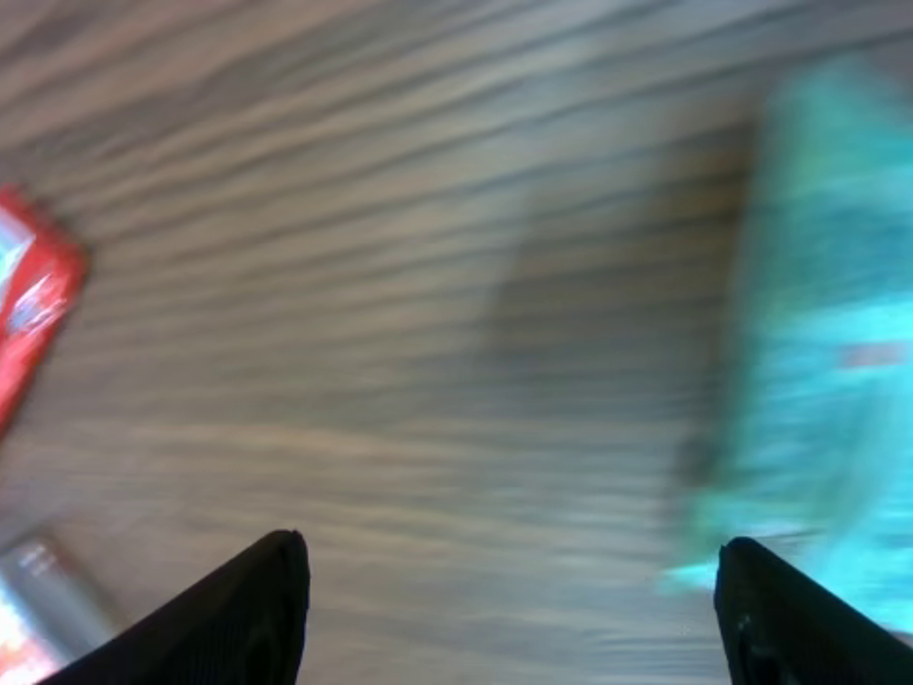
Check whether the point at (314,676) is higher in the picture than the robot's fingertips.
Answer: No.
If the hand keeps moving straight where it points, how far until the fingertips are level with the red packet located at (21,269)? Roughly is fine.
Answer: That'd be 10cm.
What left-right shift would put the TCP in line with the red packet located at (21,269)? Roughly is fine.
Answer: 15cm left or so.
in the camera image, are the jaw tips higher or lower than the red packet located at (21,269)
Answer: The jaw tips are lower in the camera image.
